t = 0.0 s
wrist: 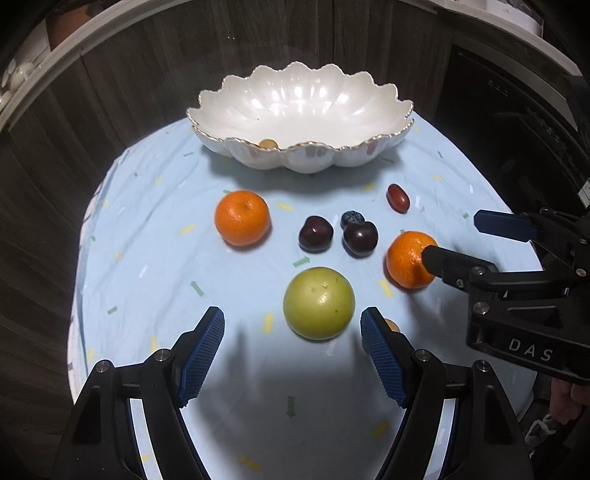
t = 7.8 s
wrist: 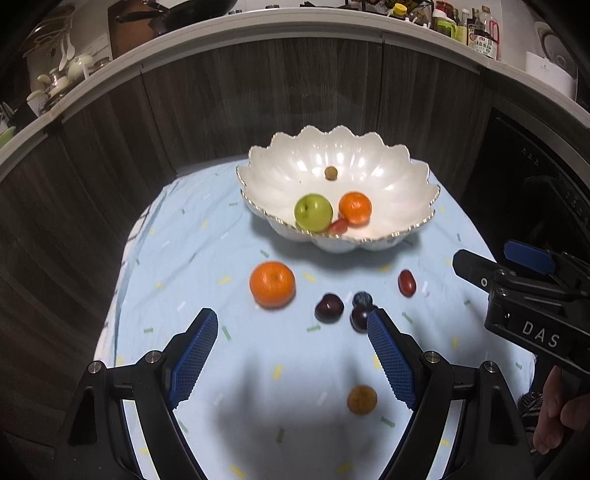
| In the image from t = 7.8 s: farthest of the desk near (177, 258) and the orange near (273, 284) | desk |
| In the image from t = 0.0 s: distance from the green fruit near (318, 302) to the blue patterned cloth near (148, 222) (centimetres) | 21 |
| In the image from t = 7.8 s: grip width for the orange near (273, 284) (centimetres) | 5 |
